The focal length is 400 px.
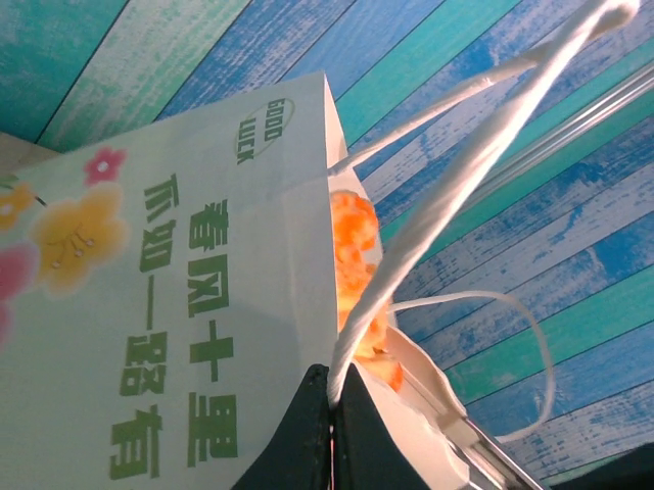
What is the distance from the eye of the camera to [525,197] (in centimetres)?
86.4

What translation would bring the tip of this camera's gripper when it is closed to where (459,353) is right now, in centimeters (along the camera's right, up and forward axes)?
(28.2, -20.1, 76.6)

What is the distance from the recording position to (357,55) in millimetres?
541

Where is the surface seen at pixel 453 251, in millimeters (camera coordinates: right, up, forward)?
(291, -14, 932)

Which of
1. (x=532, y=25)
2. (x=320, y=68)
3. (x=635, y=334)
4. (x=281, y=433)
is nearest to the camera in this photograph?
(x=281, y=433)

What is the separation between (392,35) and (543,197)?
0.513 metres

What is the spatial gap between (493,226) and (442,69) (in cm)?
40.8

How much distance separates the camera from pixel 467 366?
2.771 feet

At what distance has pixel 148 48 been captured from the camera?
1.438 feet

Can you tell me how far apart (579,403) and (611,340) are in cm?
12.8

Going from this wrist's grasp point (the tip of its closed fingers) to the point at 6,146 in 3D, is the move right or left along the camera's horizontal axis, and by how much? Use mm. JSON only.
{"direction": "left", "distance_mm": 349}

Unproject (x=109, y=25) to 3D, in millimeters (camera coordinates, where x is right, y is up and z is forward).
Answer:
(-225, 227, 406)

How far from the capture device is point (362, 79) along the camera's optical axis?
1.892ft

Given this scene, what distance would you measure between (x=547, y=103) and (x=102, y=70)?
29.24 inches

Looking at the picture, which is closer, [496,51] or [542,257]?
[496,51]

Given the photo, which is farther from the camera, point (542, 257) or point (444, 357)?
point (444, 357)

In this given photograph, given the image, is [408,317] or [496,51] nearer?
[496,51]

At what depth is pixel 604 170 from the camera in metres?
0.782

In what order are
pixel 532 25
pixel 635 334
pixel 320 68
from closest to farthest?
pixel 320 68, pixel 532 25, pixel 635 334

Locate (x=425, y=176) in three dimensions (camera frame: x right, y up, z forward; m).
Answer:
(0.201, 0.144, 0.829)

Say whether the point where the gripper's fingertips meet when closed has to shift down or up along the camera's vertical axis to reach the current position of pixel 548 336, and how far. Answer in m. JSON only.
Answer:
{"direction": "down", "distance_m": 0.144}

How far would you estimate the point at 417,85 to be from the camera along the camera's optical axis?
621 mm

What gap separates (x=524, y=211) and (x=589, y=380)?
35.1cm

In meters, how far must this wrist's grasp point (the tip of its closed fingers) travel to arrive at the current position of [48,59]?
0.486

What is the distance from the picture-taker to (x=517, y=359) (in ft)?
2.595

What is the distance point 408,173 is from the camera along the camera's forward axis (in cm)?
79.8

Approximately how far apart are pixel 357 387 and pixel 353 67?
552 mm
